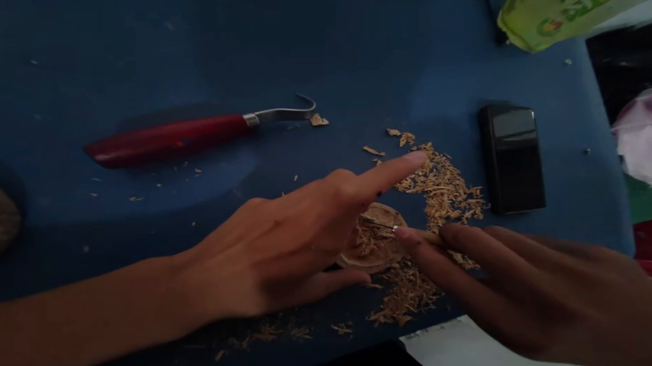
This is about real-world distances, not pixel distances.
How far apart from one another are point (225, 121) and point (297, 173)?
0.234 feet

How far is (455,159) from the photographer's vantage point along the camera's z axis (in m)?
0.245

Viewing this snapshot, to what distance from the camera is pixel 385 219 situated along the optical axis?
18.5 cm

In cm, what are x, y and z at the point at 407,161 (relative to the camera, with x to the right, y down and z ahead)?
(3.8, -1.3, 10.3)

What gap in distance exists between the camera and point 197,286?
0.104 meters

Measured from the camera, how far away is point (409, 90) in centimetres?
23.8

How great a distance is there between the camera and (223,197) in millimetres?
162

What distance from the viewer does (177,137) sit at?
0.451ft

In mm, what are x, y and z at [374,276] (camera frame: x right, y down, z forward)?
(45, 115, 191)

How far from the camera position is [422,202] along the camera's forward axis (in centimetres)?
22.0

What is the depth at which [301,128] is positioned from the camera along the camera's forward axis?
0.629ft

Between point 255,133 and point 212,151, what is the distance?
0.038 meters

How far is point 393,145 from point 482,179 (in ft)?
0.414

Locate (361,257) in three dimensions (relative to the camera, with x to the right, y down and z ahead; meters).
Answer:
(0.031, 0.086, 0.182)

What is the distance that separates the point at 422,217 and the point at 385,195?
0.054m

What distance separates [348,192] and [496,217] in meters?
0.248

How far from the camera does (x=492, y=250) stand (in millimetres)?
108

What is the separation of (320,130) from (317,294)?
0.170m
